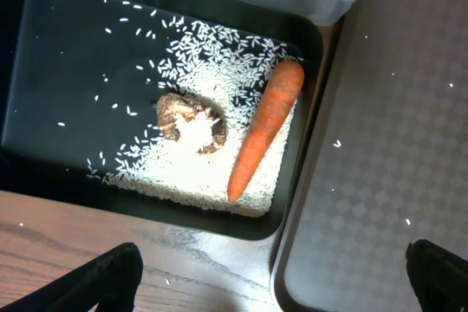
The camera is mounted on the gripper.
Prompt: How far does the carrot seen at <285, 82> sit from the gripper fingertips?
Response: 16.6 cm.

Prompt: Robot self-check: advance 10 cm in gripper direction; still short of the black tray seen at <31, 165>?
Response: Yes.

Prompt: My fingers vs the black tray seen at <31, 165>: how far apart, left to right?
Response: 22.1 cm left.

